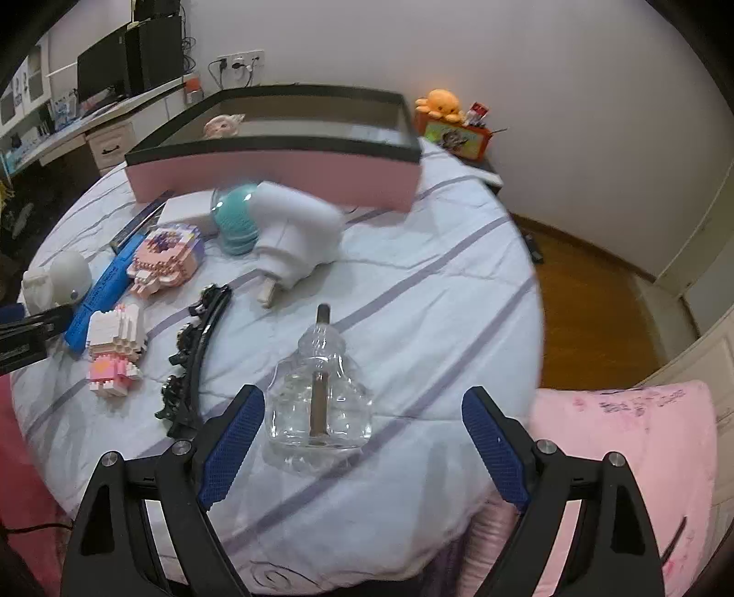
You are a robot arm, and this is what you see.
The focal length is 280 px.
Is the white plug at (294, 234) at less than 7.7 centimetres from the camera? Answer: No
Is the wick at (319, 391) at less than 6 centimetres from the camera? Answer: No
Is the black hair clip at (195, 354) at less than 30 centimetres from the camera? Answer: Yes
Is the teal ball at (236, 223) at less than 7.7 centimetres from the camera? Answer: No
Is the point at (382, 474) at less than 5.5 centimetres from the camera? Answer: No
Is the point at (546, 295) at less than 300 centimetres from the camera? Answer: Yes
